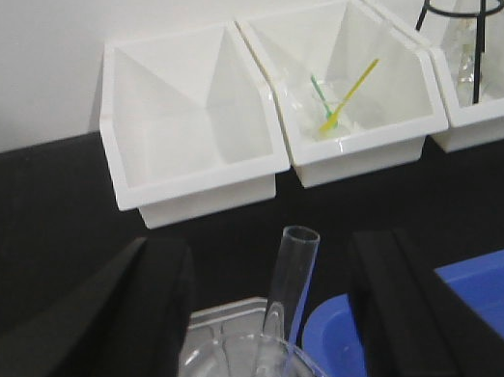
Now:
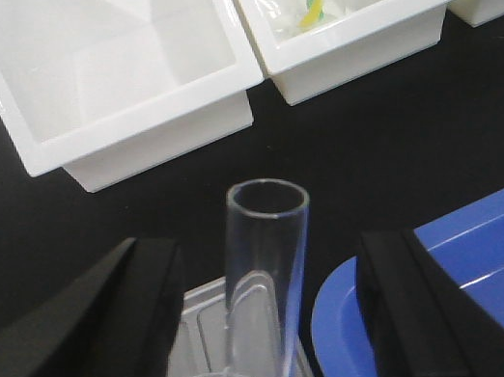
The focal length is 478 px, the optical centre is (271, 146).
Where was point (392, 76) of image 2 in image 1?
[382, 179]
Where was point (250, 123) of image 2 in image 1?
[273, 197]
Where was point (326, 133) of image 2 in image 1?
[328, 213]
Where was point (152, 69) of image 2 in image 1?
[204, 145]
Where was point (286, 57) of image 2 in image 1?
[308, 155]
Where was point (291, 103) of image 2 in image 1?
[305, 187]
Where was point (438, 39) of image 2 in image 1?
[419, 157]
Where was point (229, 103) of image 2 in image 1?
[262, 180]
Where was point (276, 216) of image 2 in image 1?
[304, 242]
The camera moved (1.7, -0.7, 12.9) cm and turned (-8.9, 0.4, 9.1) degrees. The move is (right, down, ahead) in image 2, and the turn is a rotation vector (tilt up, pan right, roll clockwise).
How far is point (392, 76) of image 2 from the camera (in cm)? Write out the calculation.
Match in image 1: (382, 179)
Lens distortion: small
Without the rotation = (382, 179) rotated by (8.9, -0.4, -9.1) degrees = (377, 87)
Disparity in x = 377 - 392 = -15 px
Pixels from centre = 377 - 271 = 106 px
Depth = (focal length * move right - pixels from centre * move ahead) / disparity = (478 * 1.7 - 106 * 12.9) / (-15) = (812.6 - 1367.4) / (-15) = -554.8 / (-15) = 37.0 cm
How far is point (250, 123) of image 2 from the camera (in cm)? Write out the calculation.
Match in image 1: (273, 197)
Lens distortion: small
Without the rotation = (273, 197) rotated by (8.9, -0.4, -9.1) degrees = (272, 122)
Disparity in x = 272 - 250 = 22 px
Pixels from centre = 272 - 271 = 1 px
Depth = (focal length * move right - pixels from centre * move ahead) / disparity = (478 * 1.7 - 1 * 12.9) / 22 = (812.6 - 12.9) / 22 = 799.7 / 22 = 36.4 cm
